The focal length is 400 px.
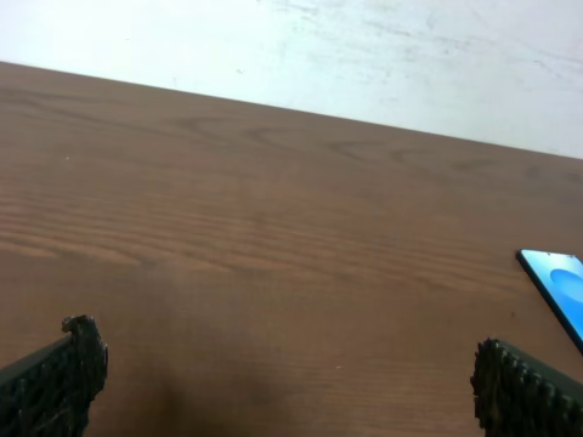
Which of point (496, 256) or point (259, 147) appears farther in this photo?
point (259, 147)

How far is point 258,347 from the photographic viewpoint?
0.897ft

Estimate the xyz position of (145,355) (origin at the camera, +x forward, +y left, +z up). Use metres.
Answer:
(0.251, 0.094, -0.087)

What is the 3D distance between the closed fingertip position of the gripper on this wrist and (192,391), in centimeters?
17.1

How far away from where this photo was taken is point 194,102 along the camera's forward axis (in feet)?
1.811

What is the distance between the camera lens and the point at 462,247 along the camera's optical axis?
42.3 centimetres

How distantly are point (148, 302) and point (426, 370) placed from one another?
208mm

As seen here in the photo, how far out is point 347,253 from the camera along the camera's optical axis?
0.373 metres

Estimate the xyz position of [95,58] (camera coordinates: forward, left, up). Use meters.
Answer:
(0.534, 0.268, 0.218)

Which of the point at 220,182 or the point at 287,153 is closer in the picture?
the point at 220,182

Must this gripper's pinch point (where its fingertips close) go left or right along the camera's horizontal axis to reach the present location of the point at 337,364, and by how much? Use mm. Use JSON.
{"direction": "right", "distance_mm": 33}

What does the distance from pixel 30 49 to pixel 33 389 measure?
1.947 ft

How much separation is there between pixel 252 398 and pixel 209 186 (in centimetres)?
22.8

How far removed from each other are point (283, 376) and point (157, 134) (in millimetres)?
328

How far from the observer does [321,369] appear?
271 millimetres

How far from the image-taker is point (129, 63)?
1.778 feet

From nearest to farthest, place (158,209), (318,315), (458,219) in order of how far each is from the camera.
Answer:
(318,315) → (158,209) → (458,219)

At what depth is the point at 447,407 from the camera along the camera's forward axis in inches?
10.60

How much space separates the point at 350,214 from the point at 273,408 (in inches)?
9.13

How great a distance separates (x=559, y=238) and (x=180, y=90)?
0.542 meters

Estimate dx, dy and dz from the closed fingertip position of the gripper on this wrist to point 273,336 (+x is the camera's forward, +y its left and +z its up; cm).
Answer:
(18.8, 1.1, -5.1)

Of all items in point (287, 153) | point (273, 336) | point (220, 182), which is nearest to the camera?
point (273, 336)

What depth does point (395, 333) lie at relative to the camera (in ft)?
1.017

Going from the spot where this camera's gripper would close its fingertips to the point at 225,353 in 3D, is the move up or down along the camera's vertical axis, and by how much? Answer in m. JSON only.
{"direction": "down", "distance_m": 0.057}

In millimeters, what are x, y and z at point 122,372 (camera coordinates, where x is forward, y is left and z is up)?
(239, 104, -94)

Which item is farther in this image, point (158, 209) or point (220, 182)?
point (220, 182)

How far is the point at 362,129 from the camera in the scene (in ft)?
1.984
